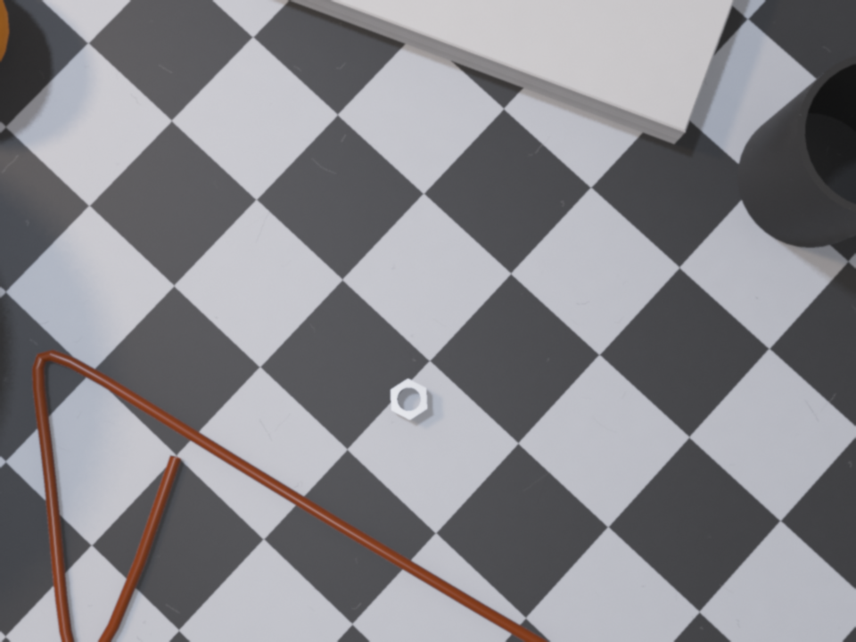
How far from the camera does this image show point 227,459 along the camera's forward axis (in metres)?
0.44

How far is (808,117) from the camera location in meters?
0.45

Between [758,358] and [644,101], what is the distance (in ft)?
0.42

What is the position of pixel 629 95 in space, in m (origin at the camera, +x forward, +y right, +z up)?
(0.438, 0.090, 0.101)

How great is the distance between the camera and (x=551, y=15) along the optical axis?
1.447ft

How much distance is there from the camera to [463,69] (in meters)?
0.46

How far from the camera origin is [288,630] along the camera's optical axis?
17.32 inches

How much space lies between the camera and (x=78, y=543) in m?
0.44

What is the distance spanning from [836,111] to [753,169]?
2.10 inches

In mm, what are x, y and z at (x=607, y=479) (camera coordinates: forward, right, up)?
(445, 82, -72)

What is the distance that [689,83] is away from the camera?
43.8cm

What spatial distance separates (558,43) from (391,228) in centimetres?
11.3

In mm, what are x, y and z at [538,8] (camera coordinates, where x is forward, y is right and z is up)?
(441, 50, 142)

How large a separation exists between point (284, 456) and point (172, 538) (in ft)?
0.21

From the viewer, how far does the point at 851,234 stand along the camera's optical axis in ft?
1.38

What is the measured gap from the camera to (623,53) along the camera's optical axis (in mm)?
439

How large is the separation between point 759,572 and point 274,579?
8.67 inches

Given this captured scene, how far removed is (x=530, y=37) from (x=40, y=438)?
287mm
